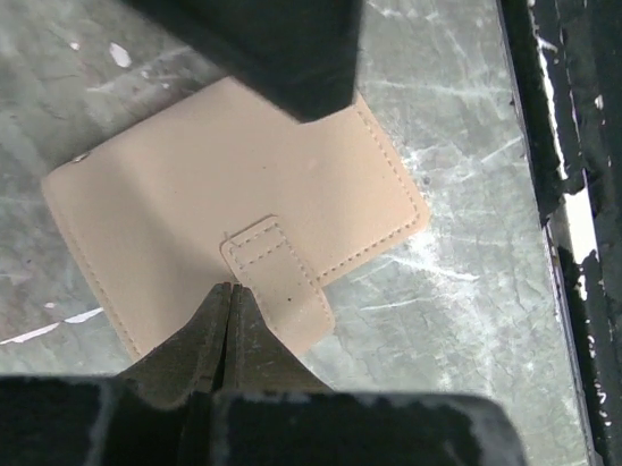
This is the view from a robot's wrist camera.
Prompt: Give me the range from the camera to point (x=499, y=116).
Response: 19.5 centimetres

Prompt: Estimate how far from the lens point (x=103, y=0) is.
Response: 16.0 centimetres

Prompt: Say the depth of point (x=527, y=345).
Response: 21.9 centimetres

Prompt: please estimate depth for point (x=440, y=280)
Response: 20.5 centimetres

Prompt: So how far away from us is point (x=395, y=160) in this picture?
Response: 15.7 centimetres

Prompt: point (x=503, y=121) or point (x=217, y=189) nearer to camera
Response: point (x=217, y=189)

Prompt: So how far is point (x=103, y=0) from point (x=527, y=345)?
Response: 21.5 centimetres

